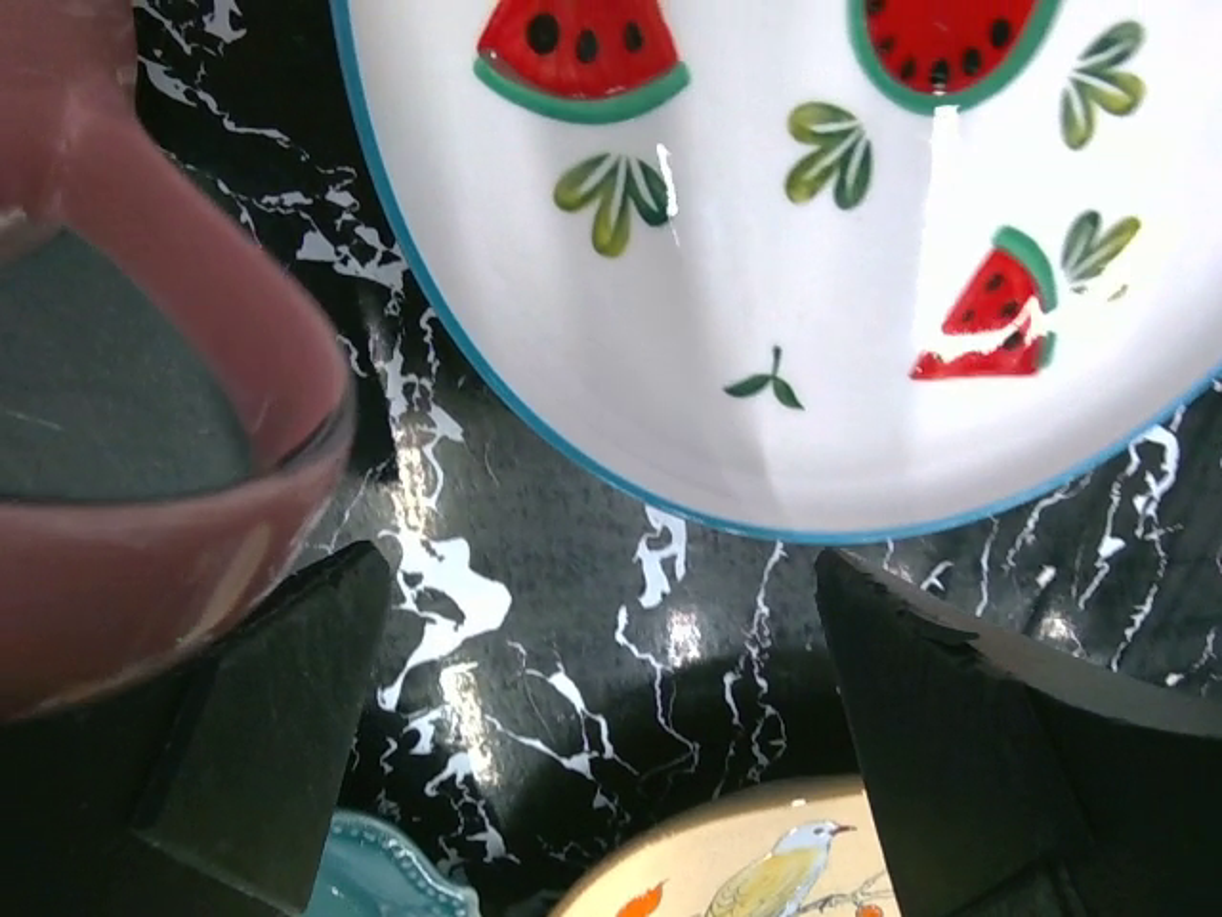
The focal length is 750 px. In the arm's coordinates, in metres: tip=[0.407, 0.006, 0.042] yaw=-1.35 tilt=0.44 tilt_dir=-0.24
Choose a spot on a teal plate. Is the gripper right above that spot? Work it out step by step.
Teal plate: pixel (375, 874)
Spot straight below the gripper: (579, 490)
Gap right in the picture ≈ -0.057 m
Gap up in the picture ≈ -0.101 m
Picture right, in the arm's axes = (cos(yaw), sin(yaw)) = (cos(-1.35), sin(-1.35)) = (0.219, -0.976)
Picture up, in the arm's axes = (-sin(yaw), cos(yaw)) = (0.976, 0.219)
Move = gap right × picture right + gap up × picture up = -0.057 × (0.219, -0.976) + (-0.101) × (0.976, 0.219) = (-0.111, 0.034) m
Target = tip + move = (0.407, 0.006) + (-0.111, 0.034) = (0.296, 0.040) m
Distance to move = √((-0.111)² + 0.034²) = 0.116 m
Lined up (within 0.02 m)? 0.116 ≥ 0.02, so no
